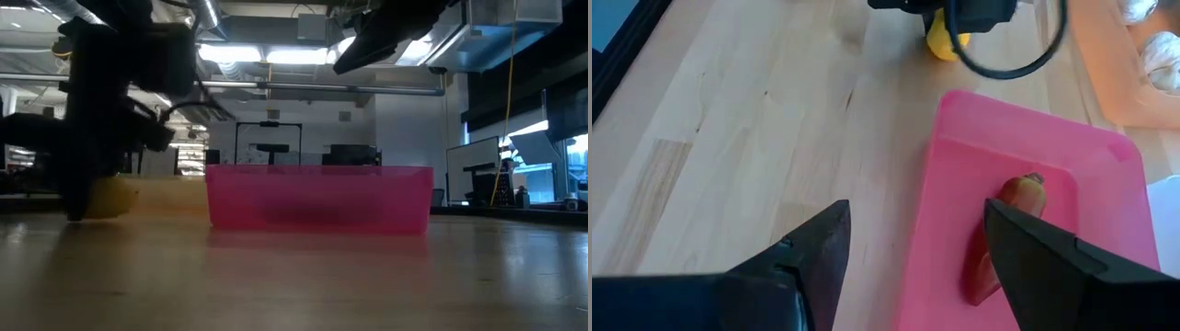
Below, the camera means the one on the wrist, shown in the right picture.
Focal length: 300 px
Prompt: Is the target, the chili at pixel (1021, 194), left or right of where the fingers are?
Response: right

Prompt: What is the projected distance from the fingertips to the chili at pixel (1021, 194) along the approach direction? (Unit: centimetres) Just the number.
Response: 14.5

